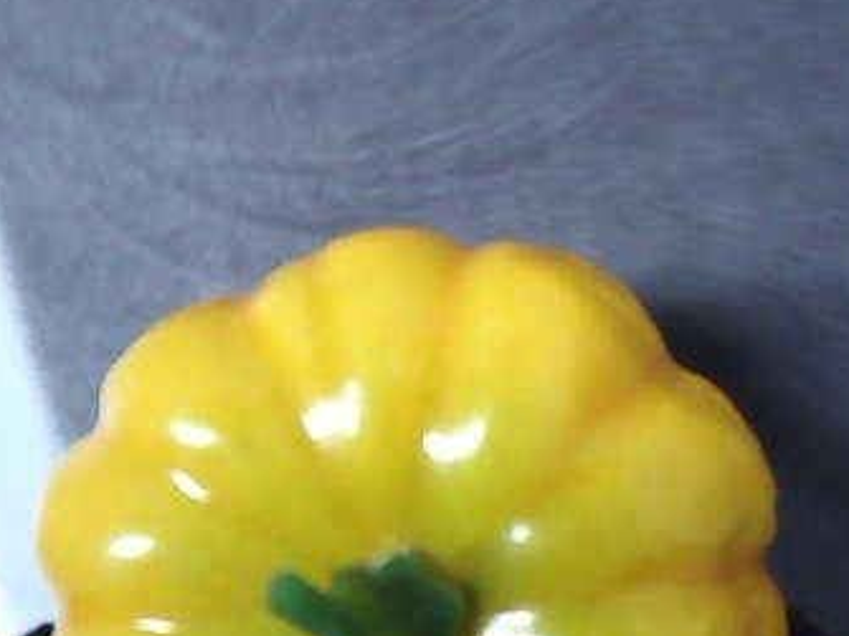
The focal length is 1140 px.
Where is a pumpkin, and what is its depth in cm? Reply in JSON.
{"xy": [406, 601], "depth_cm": 9.1}
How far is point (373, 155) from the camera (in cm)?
18.3
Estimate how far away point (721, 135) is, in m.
0.17
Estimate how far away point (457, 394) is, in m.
0.10
